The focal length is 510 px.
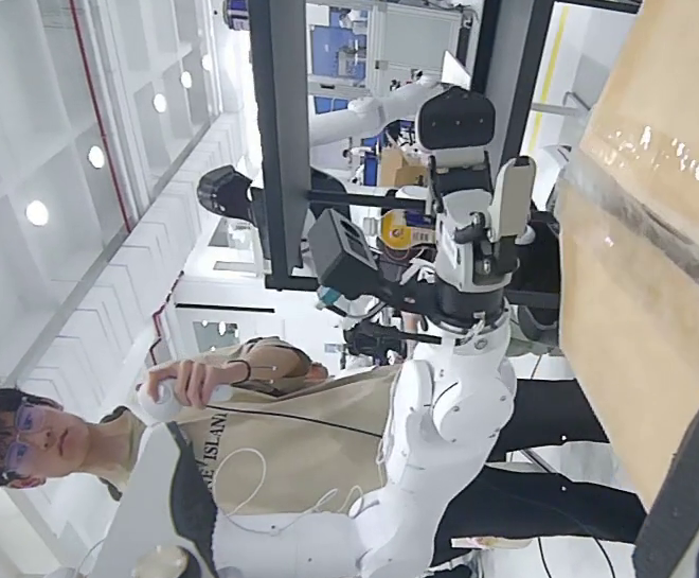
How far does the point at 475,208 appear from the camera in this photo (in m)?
0.365

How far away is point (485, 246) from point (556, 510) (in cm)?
60.3

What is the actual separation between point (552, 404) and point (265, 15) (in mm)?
696

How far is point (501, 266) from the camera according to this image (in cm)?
35.9

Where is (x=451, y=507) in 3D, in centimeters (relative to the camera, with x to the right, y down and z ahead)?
(14.4, 33.3, 72.0)

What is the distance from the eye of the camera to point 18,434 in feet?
3.544

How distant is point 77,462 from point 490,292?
3.402ft

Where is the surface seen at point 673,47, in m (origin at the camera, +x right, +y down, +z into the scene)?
(0.141, -0.109, 0.217)

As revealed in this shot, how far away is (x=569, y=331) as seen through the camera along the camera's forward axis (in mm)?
310

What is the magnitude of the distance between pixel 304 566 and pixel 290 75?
0.677m

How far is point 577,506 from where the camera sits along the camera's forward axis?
2.505 ft

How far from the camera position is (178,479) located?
10.1 centimetres

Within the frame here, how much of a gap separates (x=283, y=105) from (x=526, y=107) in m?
0.332

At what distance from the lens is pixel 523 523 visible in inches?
29.02

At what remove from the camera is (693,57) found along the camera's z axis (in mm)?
200

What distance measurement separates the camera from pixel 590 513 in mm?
766

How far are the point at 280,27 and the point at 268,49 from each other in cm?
5.9

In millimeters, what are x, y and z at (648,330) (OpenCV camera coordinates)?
(135, 19, 214)
